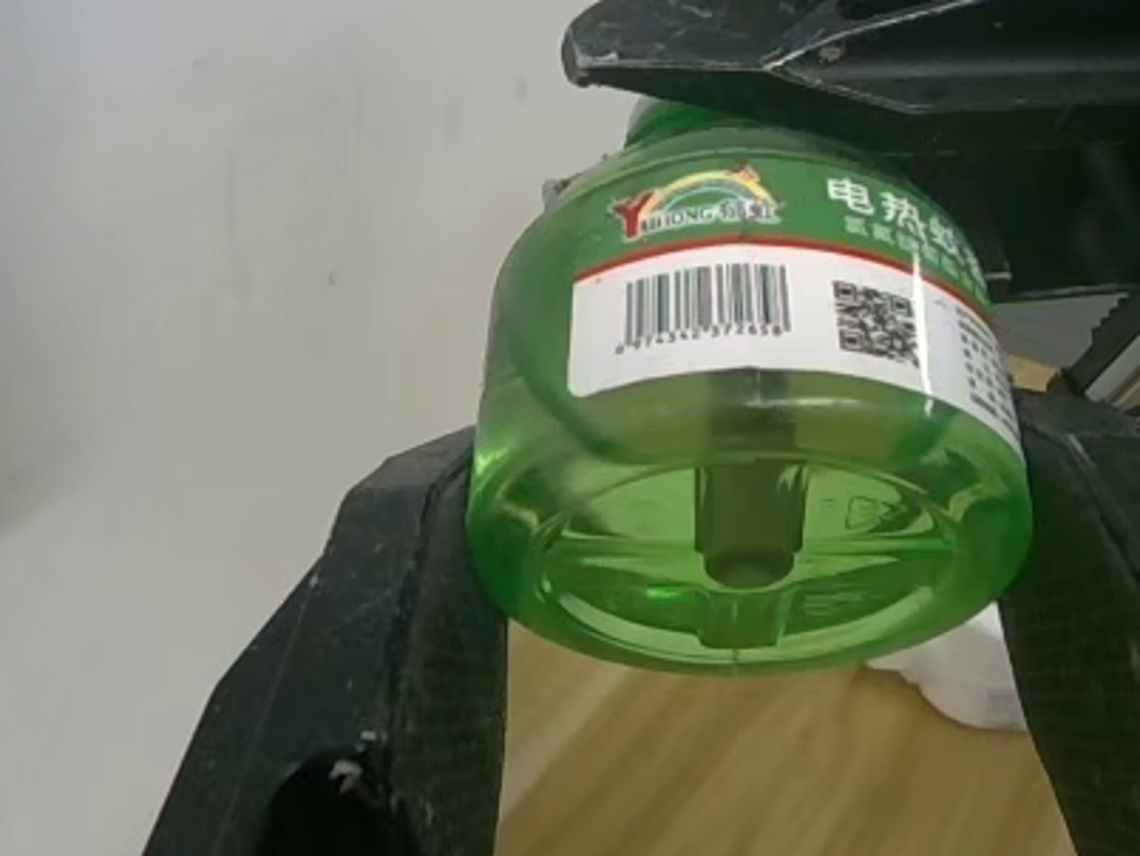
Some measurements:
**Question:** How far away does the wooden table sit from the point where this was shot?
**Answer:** 33.6 centimetres.

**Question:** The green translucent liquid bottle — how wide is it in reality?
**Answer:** 4.0 centimetres.

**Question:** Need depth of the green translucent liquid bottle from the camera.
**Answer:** 7.5 centimetres.

